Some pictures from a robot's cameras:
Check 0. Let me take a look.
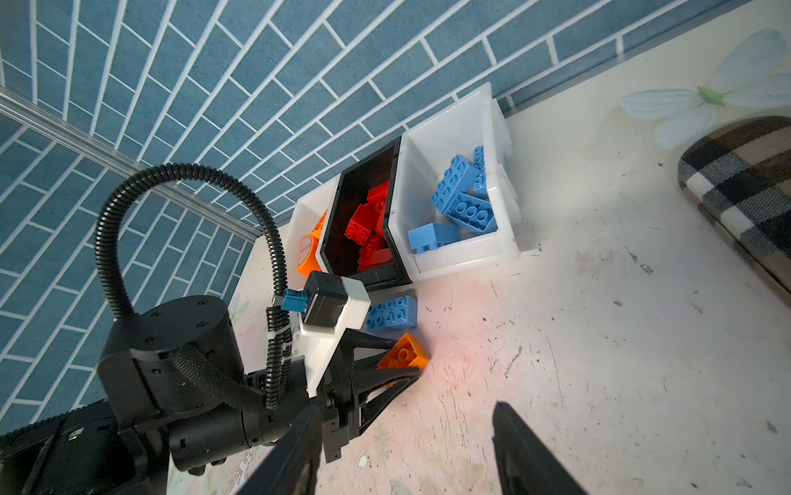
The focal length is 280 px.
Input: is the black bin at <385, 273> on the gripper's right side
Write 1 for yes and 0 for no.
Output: 0
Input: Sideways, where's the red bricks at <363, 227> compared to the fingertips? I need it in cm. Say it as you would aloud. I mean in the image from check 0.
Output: left by five centimetres
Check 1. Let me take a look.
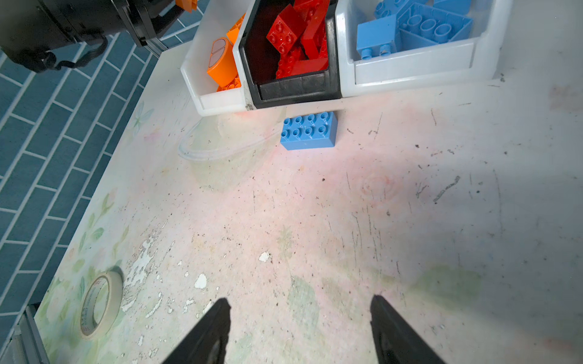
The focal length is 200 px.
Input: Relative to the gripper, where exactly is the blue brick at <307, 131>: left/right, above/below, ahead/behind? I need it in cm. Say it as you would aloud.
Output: right by one centimetre, up by four centimetres, forward by eighteen centimetres
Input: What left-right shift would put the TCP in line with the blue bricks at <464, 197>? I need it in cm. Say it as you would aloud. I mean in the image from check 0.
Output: right by eight centimetres
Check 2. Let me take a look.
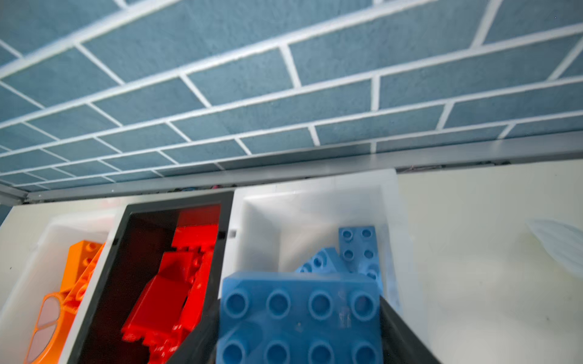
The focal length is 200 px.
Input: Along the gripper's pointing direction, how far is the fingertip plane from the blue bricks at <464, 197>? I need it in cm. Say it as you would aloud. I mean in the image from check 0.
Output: twenty-seven centimetres
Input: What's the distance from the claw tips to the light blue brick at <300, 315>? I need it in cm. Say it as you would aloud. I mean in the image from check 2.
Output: three centimetres
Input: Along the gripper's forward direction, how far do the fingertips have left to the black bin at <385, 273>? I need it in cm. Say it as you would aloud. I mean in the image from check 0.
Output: twenty-four centimetres
